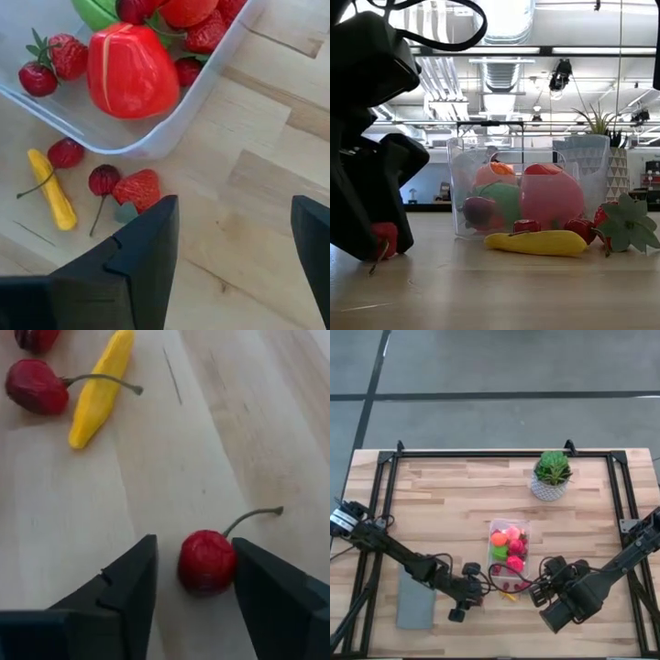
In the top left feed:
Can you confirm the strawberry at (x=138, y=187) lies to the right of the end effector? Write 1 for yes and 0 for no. 0
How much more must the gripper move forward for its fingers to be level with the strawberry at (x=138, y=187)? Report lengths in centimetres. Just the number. 8.7
